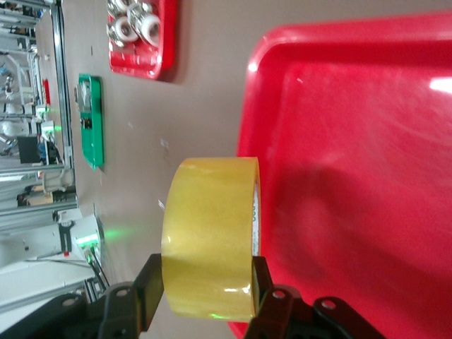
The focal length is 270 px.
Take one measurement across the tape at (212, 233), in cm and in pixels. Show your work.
True size ~ 9.5 cm
Edge pixels: (210, 158), (210, 318)
Size in pixels = 318 - 158 = 160 px
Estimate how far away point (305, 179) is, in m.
0.257
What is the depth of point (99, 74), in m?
0.894
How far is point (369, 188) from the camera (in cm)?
20.8
